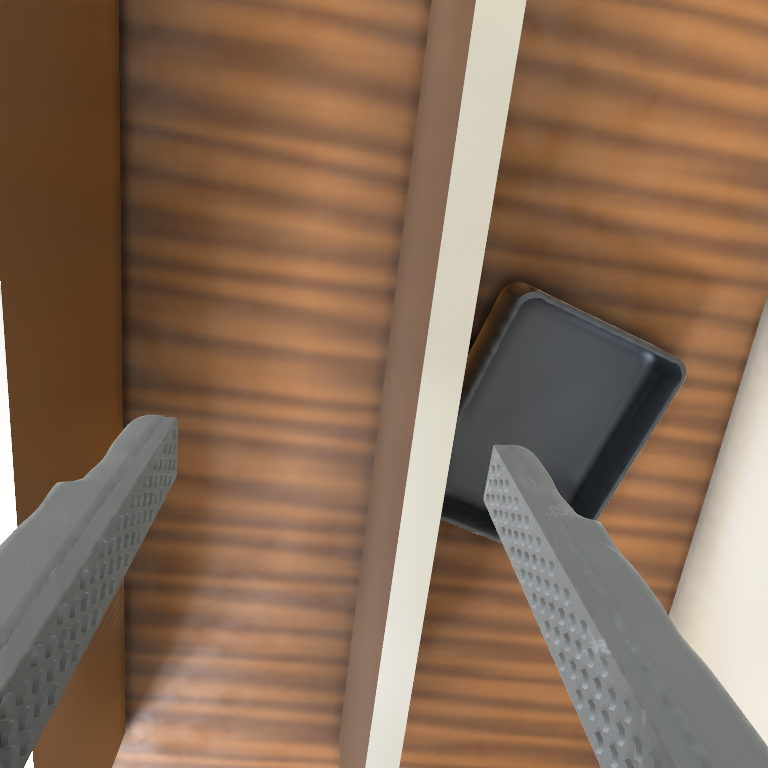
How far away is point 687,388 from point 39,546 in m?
0.350

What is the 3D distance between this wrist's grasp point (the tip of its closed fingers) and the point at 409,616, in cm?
11.8

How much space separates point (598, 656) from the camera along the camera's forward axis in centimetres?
9.9

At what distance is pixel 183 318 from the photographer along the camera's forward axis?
1.088ft

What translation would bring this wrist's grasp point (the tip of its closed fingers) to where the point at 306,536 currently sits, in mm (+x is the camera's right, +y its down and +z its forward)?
(-34, 71, 211)

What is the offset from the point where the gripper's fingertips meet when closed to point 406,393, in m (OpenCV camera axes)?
(0.022, -0.016, 0.092)

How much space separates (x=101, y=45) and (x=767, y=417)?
371mm

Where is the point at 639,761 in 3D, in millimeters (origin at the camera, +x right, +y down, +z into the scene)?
(34, 51, 85)

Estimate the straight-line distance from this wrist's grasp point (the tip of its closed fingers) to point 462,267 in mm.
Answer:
84

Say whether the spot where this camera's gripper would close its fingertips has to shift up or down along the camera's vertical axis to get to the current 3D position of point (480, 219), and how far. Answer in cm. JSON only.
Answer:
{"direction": "up", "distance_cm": 7.4}

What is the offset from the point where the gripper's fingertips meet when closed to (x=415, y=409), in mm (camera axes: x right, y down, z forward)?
(24, -11, 65)

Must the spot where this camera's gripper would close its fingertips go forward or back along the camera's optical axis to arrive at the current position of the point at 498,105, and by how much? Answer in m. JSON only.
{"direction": "forward", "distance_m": 0.031}

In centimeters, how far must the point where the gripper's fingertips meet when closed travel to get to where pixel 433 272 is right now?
8.4

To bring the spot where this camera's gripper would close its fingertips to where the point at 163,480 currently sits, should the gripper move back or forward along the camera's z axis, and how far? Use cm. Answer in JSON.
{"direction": "back", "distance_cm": 2.0}

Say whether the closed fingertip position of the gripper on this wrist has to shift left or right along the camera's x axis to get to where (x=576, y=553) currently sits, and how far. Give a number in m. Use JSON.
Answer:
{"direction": "right", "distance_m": 0.049}

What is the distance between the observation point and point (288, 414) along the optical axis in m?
0.353

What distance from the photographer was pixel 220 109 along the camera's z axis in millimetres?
301

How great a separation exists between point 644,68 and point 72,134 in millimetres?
262

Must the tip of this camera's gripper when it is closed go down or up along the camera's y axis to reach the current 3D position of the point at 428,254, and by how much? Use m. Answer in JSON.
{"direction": "up", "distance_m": 0.068}

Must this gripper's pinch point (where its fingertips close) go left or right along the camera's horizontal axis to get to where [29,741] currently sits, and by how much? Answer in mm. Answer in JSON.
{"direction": "left", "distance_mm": 34}
